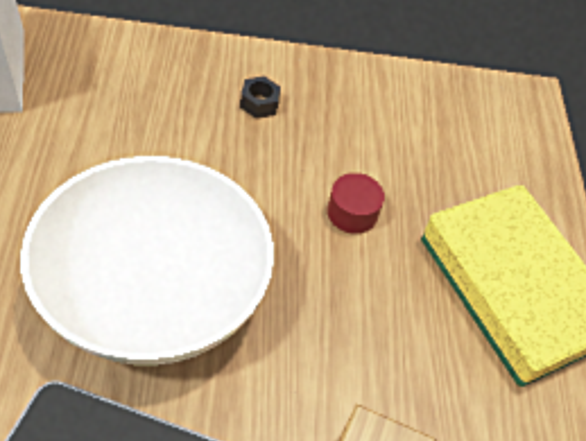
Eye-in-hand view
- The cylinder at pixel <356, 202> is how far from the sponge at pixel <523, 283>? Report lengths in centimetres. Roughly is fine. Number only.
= 11
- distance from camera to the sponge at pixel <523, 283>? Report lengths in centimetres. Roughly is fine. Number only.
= 40
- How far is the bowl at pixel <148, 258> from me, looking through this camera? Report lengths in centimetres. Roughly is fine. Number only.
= 41
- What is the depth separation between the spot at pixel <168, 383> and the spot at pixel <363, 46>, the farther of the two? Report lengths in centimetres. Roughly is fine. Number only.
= 116
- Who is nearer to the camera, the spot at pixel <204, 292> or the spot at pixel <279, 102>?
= spot at pixel <204, 292>
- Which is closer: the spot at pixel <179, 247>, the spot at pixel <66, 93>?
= spot at pixel <179, 247>
